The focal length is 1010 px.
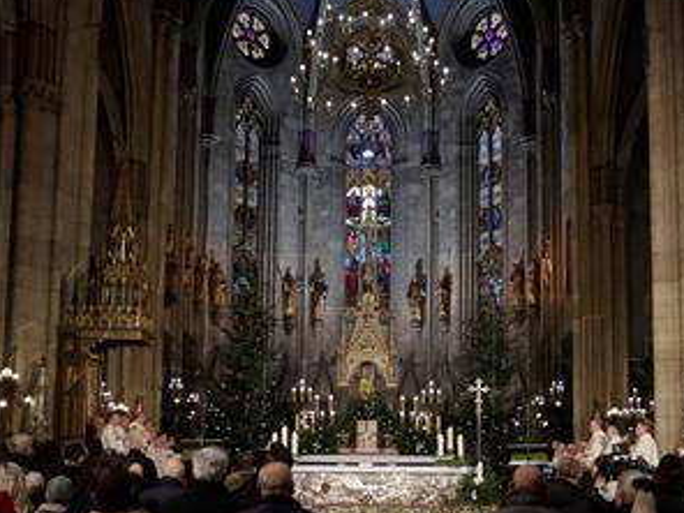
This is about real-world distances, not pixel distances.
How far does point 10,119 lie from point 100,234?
10737mm

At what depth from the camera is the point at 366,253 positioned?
38.1 m

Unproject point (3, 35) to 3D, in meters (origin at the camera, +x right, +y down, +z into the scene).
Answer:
(-6.18, -3.99, 18.95)

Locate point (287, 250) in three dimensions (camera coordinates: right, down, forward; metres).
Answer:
(-2.01, -0.16, 37.91)

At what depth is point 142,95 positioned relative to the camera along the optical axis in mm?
25626

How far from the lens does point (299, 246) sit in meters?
38.0

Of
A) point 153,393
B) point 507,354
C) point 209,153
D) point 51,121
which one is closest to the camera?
point 51,121

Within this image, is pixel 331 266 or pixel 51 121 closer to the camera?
pixel 51 121

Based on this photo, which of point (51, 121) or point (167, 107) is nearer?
point (51, 121)

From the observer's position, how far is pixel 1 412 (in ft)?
50.8

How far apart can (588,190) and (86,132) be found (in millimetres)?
12772

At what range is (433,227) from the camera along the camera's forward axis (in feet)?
124

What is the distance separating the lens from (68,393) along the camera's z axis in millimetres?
17387

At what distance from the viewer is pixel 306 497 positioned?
1492 centimetres

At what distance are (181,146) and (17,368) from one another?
57.2 feet

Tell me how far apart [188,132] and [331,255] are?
7.91 meters

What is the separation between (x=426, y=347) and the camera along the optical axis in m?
36.1

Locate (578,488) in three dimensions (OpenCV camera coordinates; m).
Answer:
(1.58, 1.55, 6.58)

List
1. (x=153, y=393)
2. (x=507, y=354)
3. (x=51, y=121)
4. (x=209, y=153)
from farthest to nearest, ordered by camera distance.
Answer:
(x=209, y=153)
(x=507, y=354)
(x=153, y=393)
(x=51, y=121)

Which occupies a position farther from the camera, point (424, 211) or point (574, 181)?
point (424, 211)

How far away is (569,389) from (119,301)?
14651mm

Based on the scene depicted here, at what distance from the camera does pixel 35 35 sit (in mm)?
18163

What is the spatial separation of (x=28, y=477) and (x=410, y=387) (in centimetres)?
2935
